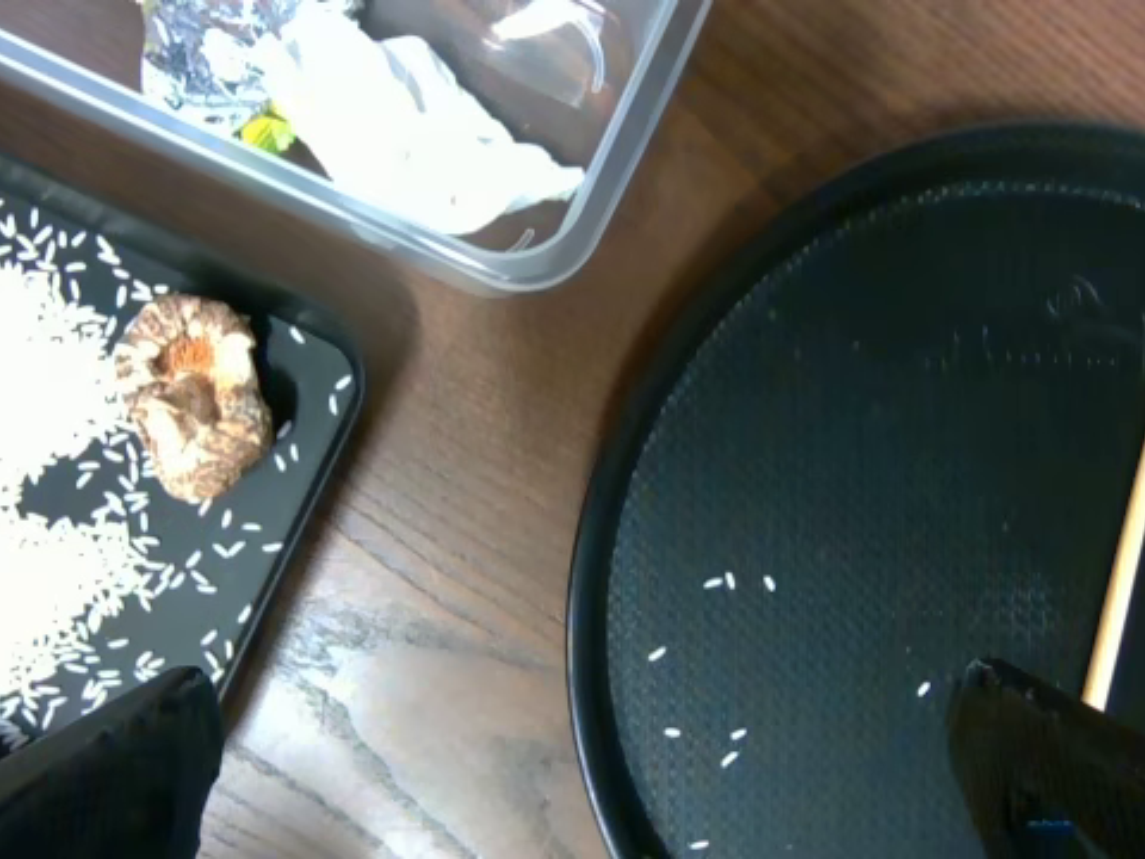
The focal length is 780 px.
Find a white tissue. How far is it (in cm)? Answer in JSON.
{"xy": [416, 151], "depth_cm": 24.4}
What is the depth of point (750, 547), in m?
0.28
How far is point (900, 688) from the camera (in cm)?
28.7
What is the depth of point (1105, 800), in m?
0.07
